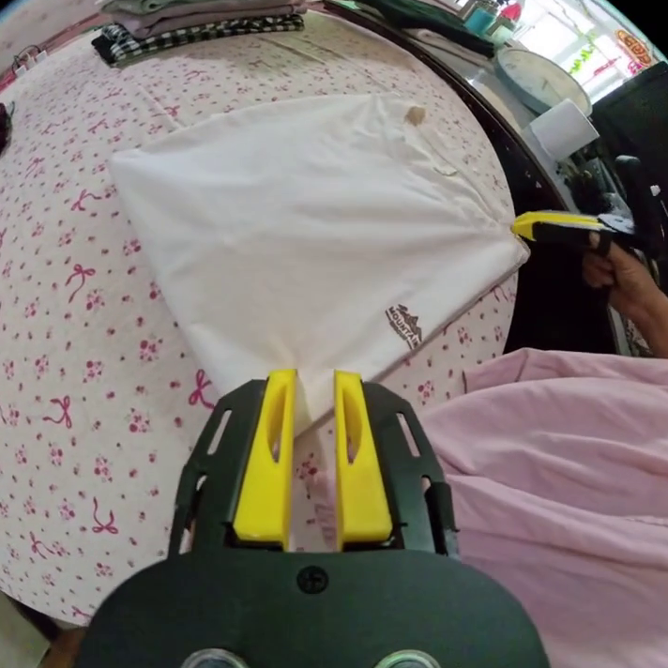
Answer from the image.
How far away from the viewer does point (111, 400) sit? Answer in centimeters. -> 16.9
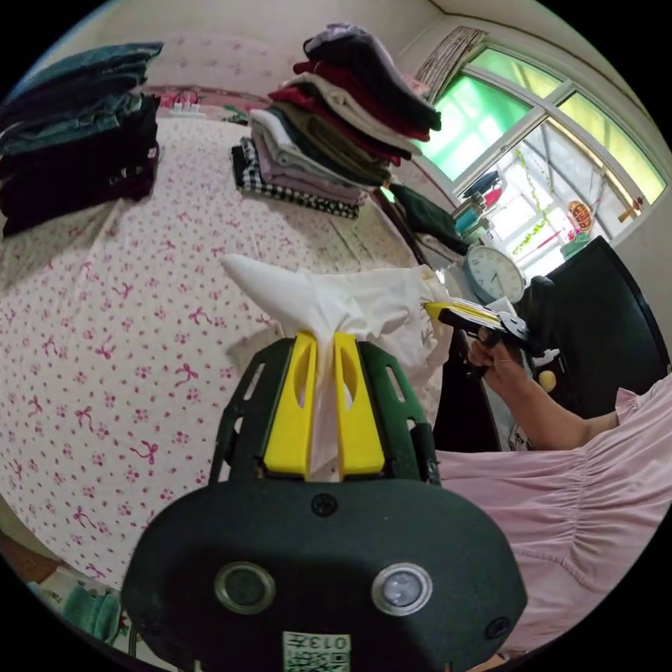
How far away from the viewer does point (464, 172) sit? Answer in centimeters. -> 131.9
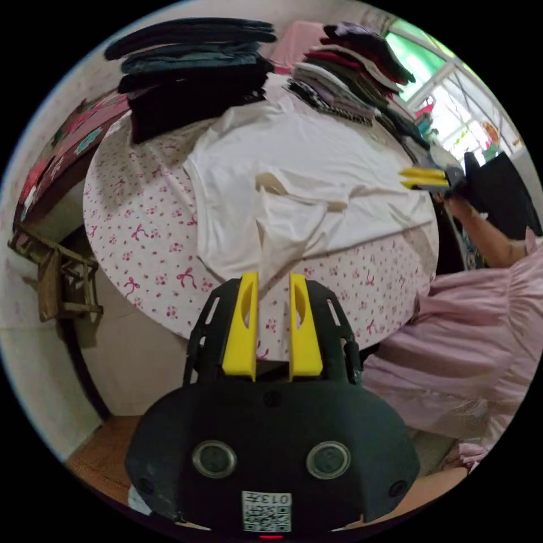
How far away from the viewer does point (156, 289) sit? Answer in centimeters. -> 22.7
